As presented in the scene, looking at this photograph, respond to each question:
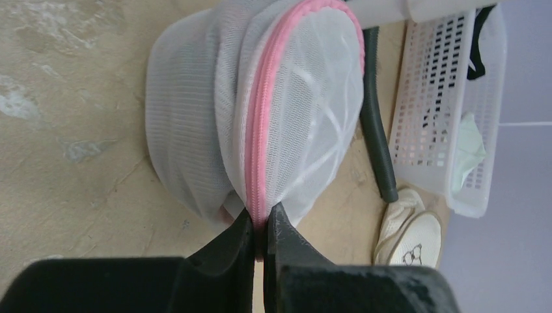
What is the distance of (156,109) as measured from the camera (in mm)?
162

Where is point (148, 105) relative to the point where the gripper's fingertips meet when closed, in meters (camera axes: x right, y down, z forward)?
(-0.072, -0.057, 0.021)

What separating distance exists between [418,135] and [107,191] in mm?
369

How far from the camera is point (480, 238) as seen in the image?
677 millimetres

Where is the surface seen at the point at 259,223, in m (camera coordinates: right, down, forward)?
(-0.009, 0.027, 0.119)

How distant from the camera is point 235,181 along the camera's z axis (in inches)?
4.76

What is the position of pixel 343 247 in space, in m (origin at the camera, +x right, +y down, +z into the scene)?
(0.085, 0.118, 0.374)

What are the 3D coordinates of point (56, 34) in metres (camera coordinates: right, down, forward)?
(-0.124, -0.069, 0.154)

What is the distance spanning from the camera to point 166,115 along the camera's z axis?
154mm

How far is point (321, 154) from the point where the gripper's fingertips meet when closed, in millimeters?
40

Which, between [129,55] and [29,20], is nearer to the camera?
[29,20]

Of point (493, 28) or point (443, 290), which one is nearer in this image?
point (443, 290)

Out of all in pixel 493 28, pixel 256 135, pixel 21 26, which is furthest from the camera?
pixel 493 28

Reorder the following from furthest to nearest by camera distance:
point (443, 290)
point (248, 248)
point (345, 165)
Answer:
point (345, 165) → point (248, 248) → point (443, 290)

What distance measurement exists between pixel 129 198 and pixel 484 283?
2.542 ft

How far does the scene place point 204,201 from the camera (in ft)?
0.488

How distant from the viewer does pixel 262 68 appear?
0.114 meters

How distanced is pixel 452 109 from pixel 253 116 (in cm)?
32.7

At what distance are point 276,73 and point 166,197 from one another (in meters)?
0.136

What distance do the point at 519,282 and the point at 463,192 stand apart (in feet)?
0.932

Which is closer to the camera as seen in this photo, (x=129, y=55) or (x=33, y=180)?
(x=33, y=180)

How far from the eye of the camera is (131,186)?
0.613 ft

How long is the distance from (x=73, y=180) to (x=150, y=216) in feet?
0.173

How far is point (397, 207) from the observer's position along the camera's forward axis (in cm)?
42.2

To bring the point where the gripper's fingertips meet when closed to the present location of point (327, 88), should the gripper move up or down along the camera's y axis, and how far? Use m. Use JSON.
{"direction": "up", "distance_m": 0.062}

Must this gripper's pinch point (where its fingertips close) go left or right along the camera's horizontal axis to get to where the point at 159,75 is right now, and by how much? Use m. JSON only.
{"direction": "left", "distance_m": 0.062}

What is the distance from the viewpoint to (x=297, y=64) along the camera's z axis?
0.415 feet
